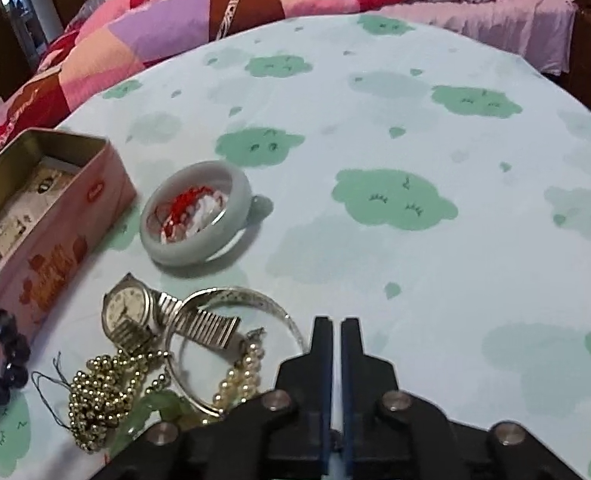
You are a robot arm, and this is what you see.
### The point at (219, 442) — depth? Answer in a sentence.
The scene depth at the point at (219, 442) is 6.6cm.

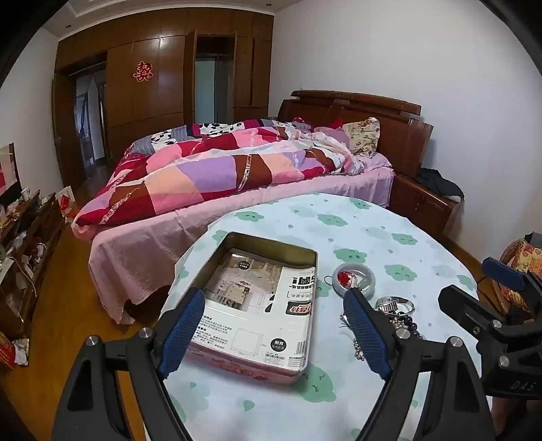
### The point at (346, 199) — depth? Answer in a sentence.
The scene depth at the point at (346, 199) is 54.8cm.

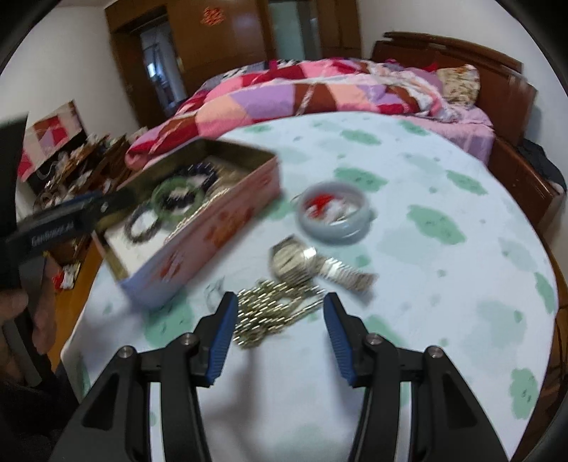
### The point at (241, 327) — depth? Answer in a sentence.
The scene depth at the point at (241, 327) is 14.8cm.

